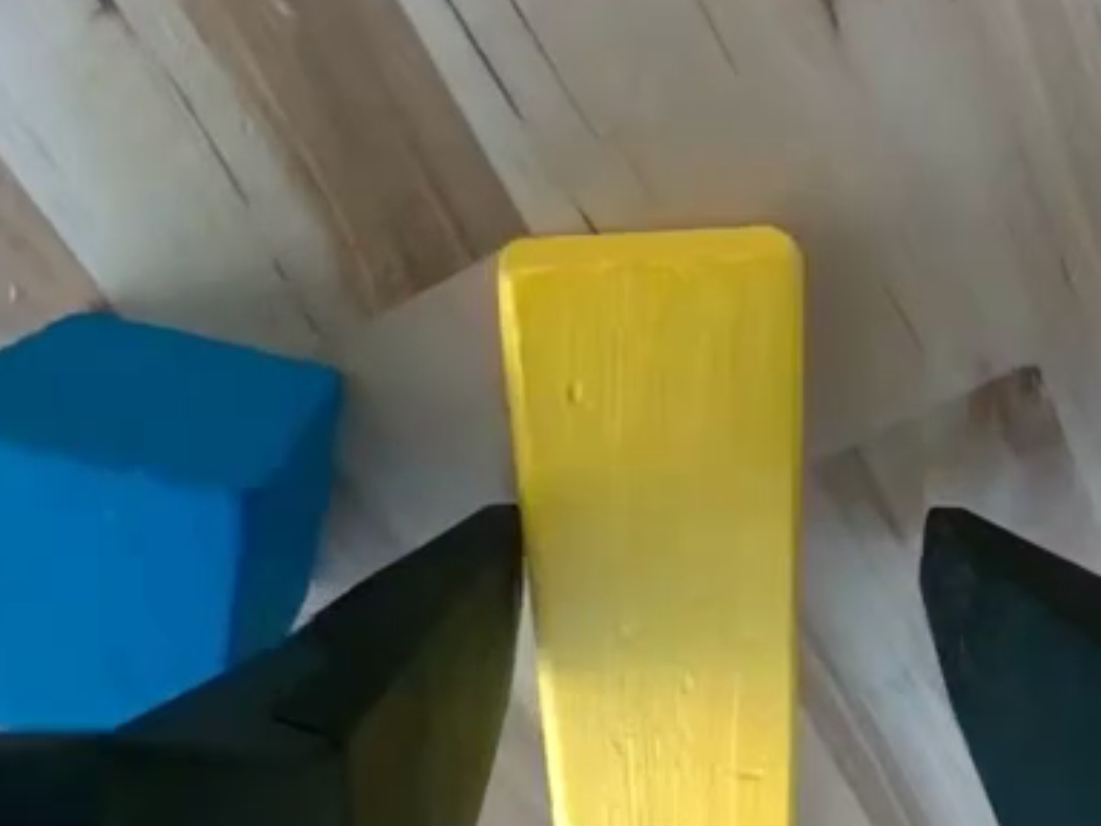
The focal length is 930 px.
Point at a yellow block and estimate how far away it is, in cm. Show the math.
Pixel: (652, 316)
Endpoints: (528, 563), (795, 563)
Apparent size = 795 − 528 = 267 px
True size ≈ 2.8 cm
Distance = focal length × true size ÷ apparent size = 930 × 2.8 ÷ 267 = 9.8 cm
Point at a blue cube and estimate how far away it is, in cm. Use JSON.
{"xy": [110, 460], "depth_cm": 8.0}
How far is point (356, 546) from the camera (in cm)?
11.3
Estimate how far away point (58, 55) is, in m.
0.09
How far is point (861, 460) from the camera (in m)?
0.11
